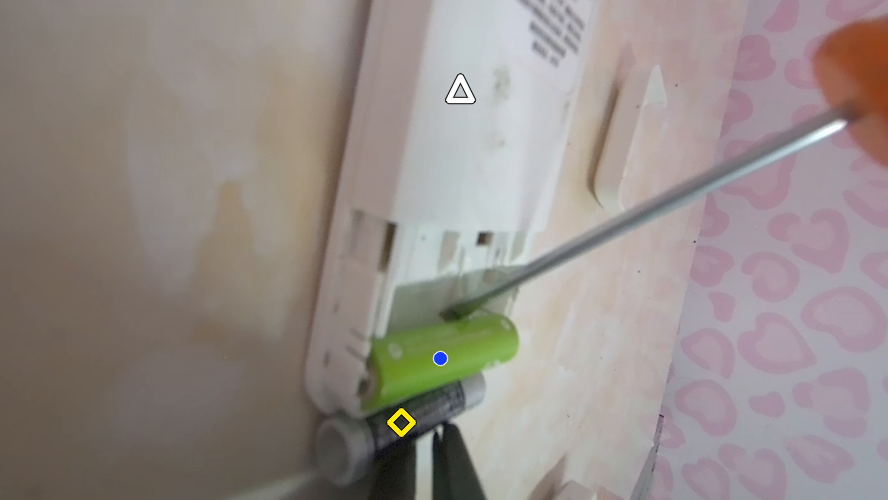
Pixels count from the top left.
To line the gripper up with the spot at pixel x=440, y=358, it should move 4 millimeters to the right and 31 millimeters up.
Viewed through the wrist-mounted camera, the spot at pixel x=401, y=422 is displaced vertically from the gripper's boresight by 20 millimeters up.
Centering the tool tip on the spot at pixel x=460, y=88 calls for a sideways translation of 7 millimeters to the right.
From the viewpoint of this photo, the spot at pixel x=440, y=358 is 76 millimeters away.
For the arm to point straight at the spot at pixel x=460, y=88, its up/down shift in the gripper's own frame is 74 millimeters up.
